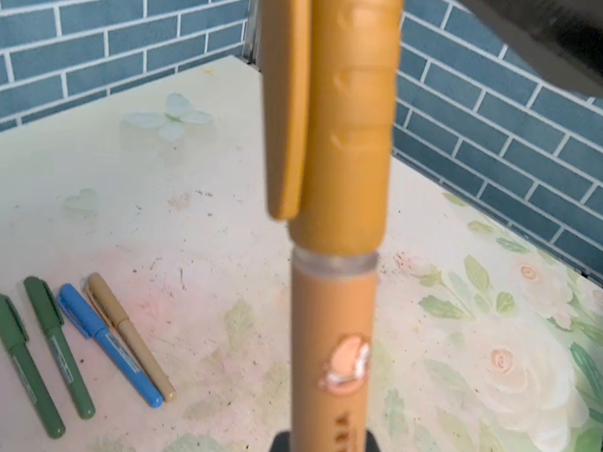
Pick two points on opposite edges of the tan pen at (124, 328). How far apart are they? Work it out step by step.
Physical size ~ 13.6 cm
Edge pixels: (89, 277), (173, 399)
Size in pixels = sqrt((173 - 89)**2 + (399 - 277)**2) = 148 px
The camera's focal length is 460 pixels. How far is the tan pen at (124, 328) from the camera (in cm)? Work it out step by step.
Distance = focal length * physical size / size in pixels = 460 * 13.6 / 148 = 42.3 cm
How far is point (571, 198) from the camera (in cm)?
65.8
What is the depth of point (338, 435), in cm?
6.4
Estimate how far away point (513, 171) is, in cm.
69.1
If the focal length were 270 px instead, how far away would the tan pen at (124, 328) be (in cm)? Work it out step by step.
Distance = focal length * physical size / size in pixels = 270 * 13.6 / 148 = 24.8 cm
